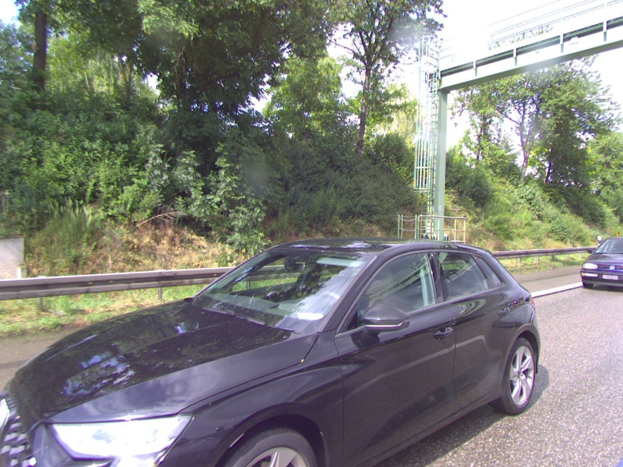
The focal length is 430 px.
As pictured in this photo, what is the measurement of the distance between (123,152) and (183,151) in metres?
1.80

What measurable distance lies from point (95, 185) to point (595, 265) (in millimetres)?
13753

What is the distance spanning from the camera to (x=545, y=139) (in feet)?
129

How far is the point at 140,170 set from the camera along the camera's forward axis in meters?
12.4

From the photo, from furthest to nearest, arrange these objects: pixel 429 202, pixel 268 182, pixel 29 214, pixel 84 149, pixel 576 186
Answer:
pixel 576 186 → pixel 429 202 → pixel 268 182 → pixel 84 149 → pixel 29 214

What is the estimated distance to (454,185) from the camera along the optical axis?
2731 centimetres

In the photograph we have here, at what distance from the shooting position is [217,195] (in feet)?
41.3

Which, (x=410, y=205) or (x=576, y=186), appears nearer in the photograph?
(x=410, y=205)

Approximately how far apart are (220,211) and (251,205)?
3.77ft

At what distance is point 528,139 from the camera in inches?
1622

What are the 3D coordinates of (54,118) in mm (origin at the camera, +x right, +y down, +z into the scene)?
(-6986, -2999, 11512)

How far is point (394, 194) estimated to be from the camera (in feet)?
68.8

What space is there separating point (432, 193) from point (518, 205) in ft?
49.3

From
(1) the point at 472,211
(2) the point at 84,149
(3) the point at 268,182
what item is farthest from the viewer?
(1) the point at 472,211

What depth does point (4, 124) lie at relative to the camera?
10970 mm

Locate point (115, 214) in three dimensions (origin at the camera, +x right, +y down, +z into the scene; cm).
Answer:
(-520, -50, 1131)

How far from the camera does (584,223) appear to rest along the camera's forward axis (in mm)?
32505

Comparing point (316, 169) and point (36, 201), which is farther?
point (316, 169)

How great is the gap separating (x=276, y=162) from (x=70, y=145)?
6745mm

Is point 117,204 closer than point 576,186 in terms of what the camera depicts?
Yes

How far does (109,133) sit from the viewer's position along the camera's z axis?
12507 millimetres

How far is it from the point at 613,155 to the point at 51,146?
52969 mm

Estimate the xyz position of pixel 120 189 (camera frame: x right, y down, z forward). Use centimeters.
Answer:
(-525, -117, 1175)
